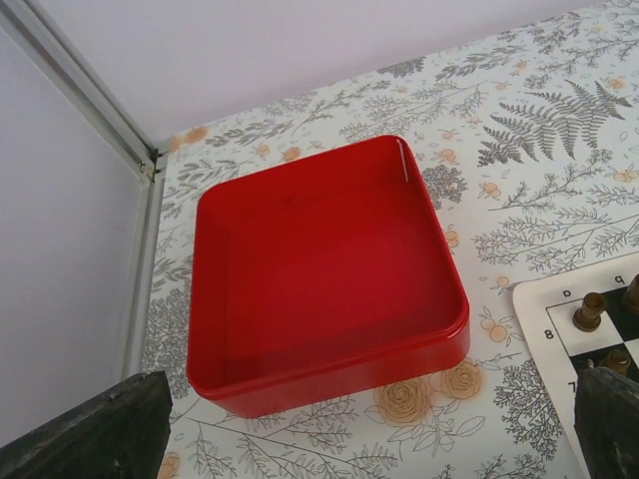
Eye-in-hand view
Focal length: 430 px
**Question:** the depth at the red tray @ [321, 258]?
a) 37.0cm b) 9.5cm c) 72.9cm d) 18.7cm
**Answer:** a

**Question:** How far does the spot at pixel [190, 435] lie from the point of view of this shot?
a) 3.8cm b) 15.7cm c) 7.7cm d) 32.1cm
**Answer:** d

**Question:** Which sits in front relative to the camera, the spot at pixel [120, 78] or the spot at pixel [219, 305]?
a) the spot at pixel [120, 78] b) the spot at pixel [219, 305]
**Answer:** b

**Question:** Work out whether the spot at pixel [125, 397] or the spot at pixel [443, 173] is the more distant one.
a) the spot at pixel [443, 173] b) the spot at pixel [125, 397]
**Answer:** a

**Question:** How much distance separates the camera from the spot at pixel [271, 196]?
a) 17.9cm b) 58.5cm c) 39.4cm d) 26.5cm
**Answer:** c

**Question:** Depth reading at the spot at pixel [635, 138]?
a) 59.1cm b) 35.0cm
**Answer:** b

